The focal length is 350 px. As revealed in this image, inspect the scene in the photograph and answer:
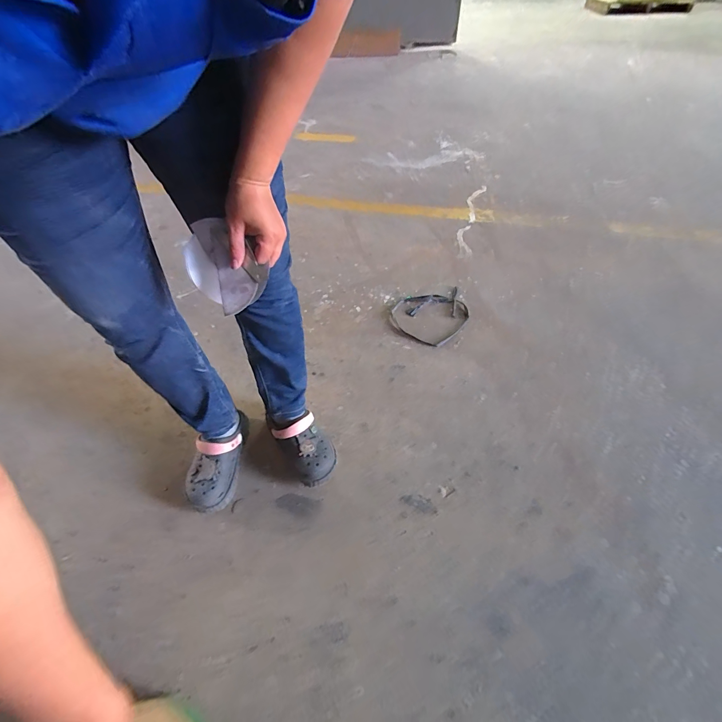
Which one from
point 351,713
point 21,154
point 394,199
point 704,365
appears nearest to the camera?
point 21,154

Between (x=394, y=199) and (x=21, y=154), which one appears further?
(x=394, y=199)

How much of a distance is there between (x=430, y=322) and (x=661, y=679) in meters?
0.912

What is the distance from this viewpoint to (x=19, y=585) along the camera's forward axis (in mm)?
264

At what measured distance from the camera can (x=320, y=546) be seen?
729mm

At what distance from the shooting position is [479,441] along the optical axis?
0.872m

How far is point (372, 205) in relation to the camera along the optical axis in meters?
1.731

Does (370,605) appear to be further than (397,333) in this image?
No

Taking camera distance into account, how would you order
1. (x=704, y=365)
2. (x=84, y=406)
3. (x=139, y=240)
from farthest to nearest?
(x=704, y=365)
(x=84, y=406)
(x=139, y=240)

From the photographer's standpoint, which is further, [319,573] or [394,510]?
[394,510]

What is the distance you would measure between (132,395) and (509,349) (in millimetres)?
1112

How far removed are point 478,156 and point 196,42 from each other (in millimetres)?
2175

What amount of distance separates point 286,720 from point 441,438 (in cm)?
59.5

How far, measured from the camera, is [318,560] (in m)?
0.713

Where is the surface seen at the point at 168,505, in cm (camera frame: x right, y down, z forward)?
(-43.6, 32.9, 79.3)

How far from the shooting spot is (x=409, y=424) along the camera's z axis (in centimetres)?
90.7

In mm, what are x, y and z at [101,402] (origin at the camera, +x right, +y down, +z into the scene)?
(-705, 114, 949)

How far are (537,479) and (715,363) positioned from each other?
2.285 ft

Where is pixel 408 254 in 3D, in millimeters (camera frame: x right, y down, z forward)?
(190, -428, 1405)

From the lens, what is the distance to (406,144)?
2199mm

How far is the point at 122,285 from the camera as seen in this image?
1.625 ft

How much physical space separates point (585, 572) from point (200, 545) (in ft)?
2.573

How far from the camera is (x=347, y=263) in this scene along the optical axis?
1.389 metres
